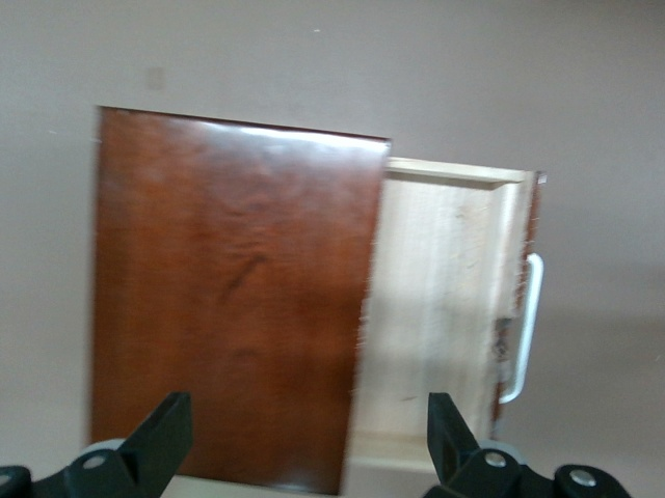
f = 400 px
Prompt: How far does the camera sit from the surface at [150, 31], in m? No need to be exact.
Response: 0.54 metres

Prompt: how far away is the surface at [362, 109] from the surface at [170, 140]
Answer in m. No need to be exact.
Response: 0.28 metres

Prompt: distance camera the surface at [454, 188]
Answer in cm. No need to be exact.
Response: 43 centimetres

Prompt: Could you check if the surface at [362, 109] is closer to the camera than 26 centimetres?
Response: no

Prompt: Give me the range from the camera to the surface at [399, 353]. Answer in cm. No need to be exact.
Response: 46 centimetres

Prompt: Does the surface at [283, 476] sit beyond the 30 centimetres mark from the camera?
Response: yes

